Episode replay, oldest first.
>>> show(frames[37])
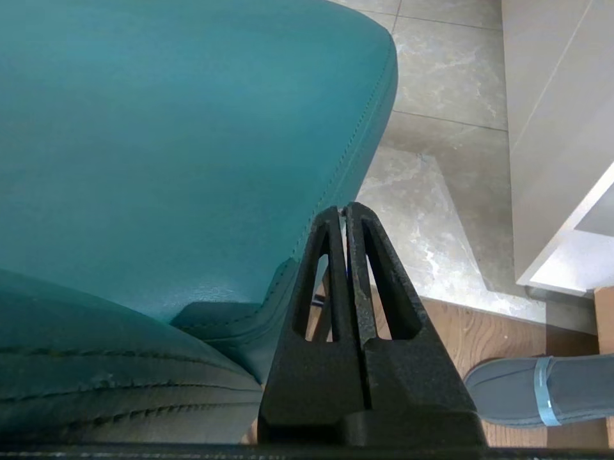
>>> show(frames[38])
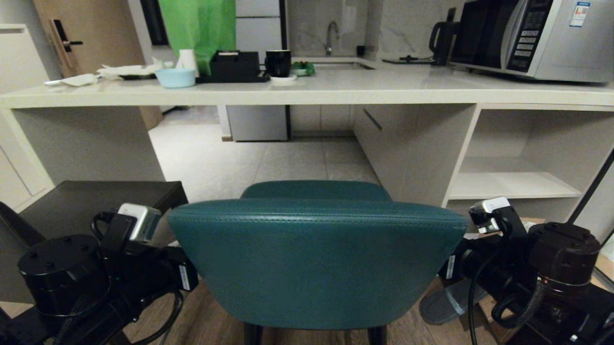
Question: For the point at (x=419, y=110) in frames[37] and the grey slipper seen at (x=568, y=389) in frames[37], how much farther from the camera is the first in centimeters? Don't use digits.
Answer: fifty-six centimetres

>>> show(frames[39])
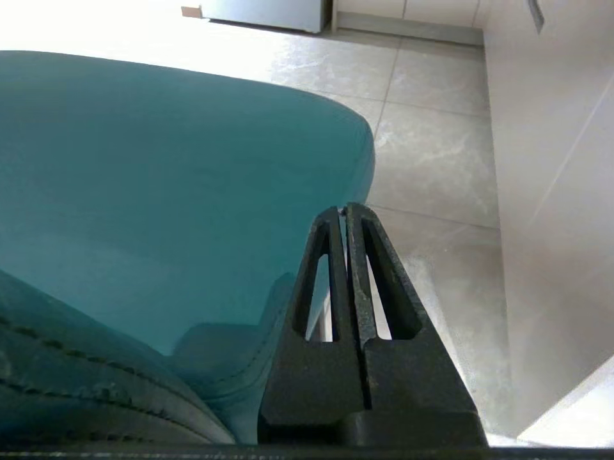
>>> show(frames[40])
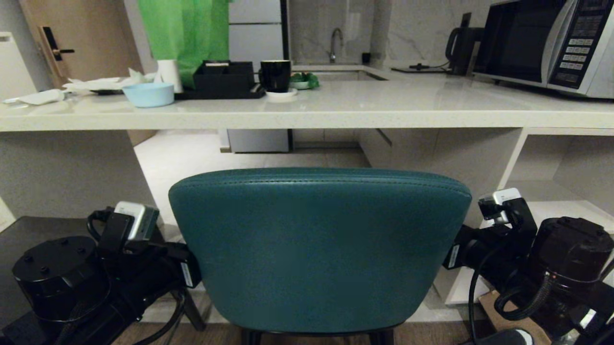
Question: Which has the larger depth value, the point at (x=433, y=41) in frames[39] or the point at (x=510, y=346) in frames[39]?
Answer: the point at (x=433, y=41) in frames[39]

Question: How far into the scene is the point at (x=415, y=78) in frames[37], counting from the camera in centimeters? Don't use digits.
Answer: one hundred twenty-four centimetres

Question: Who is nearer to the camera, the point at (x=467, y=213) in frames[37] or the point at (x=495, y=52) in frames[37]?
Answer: the point at (x=467, y=213) in frames[37]

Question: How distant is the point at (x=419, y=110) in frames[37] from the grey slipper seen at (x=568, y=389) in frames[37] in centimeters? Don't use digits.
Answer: eighty-two centimetres

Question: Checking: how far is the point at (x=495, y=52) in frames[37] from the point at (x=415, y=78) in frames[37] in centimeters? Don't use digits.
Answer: thirty centimetres

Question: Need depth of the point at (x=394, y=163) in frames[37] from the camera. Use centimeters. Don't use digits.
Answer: one hundred five centimetres

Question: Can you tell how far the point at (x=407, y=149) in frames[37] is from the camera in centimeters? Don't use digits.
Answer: one hundred nine centimetres

